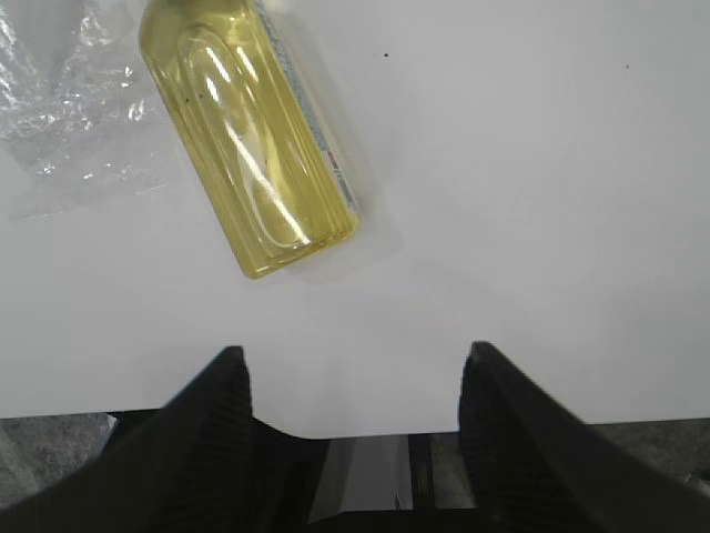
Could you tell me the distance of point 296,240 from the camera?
25.1 centimetres

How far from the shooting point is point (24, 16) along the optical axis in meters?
0.31

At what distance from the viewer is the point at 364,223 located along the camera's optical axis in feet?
1.00

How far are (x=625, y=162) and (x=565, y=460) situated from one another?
0.819ft

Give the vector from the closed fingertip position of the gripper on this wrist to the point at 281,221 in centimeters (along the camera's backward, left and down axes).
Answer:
(-13.0, 3.4, -3.7)

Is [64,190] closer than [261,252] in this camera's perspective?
No

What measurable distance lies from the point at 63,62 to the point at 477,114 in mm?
234

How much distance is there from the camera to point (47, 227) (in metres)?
0.32

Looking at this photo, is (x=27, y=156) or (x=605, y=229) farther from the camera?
(x=27, y=156)

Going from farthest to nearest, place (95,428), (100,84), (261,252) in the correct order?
1. (95,428)
2. (100,84)
3. (261,252)

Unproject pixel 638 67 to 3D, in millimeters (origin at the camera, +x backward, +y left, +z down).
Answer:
(-280, -144, -91)

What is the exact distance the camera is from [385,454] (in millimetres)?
1112

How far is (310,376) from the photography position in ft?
1.04

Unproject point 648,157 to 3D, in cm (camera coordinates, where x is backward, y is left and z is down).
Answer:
(-28.4, -15.1, -4.6)

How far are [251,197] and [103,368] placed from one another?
6.33 inches

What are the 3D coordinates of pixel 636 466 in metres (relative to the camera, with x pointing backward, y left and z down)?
(-0.073, -0.037, 0.029)

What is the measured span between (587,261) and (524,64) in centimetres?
10.9

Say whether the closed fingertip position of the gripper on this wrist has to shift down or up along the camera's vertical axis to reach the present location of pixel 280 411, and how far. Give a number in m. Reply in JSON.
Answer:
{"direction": "down", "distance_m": 0.072}

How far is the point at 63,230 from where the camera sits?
0.32 metres

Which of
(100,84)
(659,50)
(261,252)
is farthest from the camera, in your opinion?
(100,84)

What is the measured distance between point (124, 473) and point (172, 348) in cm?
26.5

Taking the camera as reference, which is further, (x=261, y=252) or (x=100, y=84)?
(x=100, y=84)

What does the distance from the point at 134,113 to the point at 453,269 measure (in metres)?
0.20

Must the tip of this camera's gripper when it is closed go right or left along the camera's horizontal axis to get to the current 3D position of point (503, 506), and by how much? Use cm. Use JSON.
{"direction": "right", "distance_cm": 2.6}

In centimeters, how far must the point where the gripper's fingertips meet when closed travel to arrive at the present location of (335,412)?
20.9

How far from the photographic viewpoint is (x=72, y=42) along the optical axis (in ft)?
1.01

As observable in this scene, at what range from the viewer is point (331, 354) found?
1.031ft
